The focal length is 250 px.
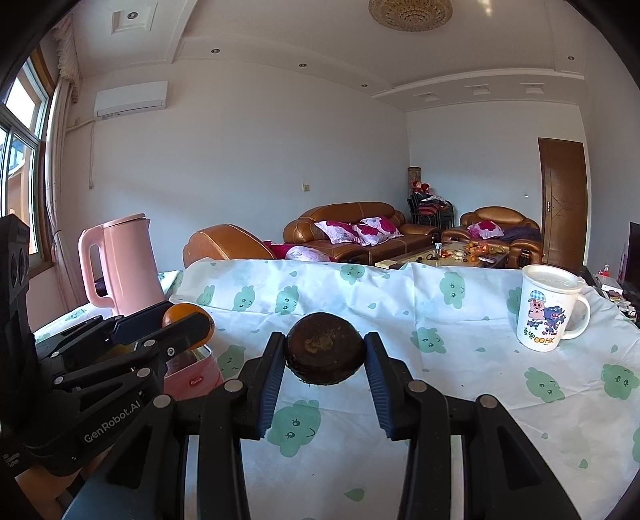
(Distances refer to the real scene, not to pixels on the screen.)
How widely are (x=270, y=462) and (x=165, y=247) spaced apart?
250.8cm

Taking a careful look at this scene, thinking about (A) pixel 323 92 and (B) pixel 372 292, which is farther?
(A) pixel 323 92

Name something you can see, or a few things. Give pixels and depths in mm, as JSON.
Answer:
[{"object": "dark brown round fruit", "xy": [325, 348], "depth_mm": 103}]

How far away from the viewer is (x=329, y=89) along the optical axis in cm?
289.6

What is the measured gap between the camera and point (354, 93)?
124.61 inches

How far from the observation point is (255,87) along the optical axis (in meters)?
2.26

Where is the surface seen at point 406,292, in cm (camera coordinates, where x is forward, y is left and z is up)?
(37.7, -13.3, -2.6)

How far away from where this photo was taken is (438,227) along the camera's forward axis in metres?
3.66

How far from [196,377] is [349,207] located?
323.3 centimetres

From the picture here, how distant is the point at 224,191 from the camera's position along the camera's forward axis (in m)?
2.37

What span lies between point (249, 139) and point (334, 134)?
1.32 meters

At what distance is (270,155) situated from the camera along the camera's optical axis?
2606 millimetres

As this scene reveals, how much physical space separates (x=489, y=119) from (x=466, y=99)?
535 millimetres

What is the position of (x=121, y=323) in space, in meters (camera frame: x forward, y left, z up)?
(0.125, 0.139, -0.033)

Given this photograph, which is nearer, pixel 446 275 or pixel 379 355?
pixel 379 355

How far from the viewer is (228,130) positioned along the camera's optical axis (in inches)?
87.55

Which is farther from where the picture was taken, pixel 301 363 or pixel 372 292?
pixel 372 292

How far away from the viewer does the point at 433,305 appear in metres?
0.36
